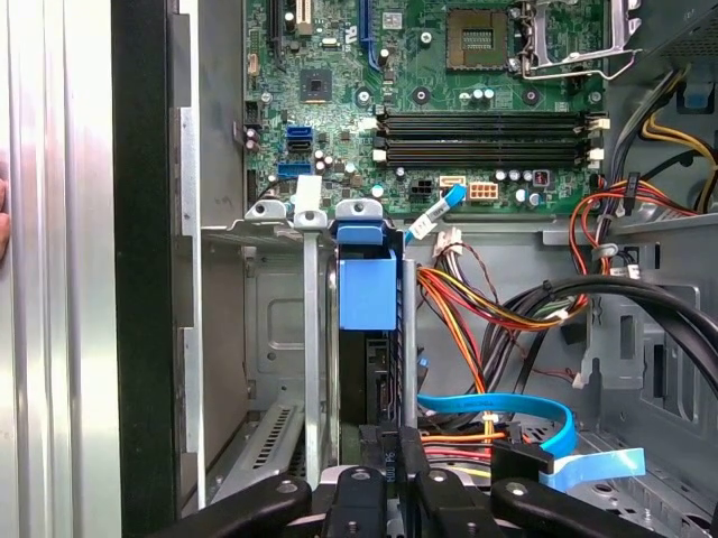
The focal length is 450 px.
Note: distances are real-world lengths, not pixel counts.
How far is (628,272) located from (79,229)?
37.5cm

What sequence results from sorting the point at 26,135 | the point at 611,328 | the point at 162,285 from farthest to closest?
the point at 26,135
the point at 611,328
the point at 162,285

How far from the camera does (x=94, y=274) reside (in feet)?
1.060

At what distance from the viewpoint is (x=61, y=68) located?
0.318 m

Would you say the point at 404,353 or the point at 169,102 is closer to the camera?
the point at 169,102

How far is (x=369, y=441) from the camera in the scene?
0.536 feet

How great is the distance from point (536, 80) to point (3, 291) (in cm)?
41.1

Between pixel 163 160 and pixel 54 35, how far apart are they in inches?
10.44

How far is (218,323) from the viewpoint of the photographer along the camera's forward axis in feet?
0.837

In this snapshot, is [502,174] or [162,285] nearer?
[162,285]

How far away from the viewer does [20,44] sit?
12.49 inches

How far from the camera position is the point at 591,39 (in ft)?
0.985

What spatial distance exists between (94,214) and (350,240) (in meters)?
0.251

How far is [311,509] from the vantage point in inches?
4.08

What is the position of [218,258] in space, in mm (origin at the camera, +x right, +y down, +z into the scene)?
(-81, -10, 255)

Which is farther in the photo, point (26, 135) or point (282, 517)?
point (26, 135)

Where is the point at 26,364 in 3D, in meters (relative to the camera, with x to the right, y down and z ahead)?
(-0.246, 0.067, 0.324)

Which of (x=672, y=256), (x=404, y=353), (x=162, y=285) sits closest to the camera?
(x=162, y=285)

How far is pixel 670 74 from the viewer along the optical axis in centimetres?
29.0

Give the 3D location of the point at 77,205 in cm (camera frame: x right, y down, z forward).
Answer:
(-20.6, -5.1, 32.2)

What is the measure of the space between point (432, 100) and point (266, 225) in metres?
0.184

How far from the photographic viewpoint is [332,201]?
305 mm

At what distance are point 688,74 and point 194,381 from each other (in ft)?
1.168
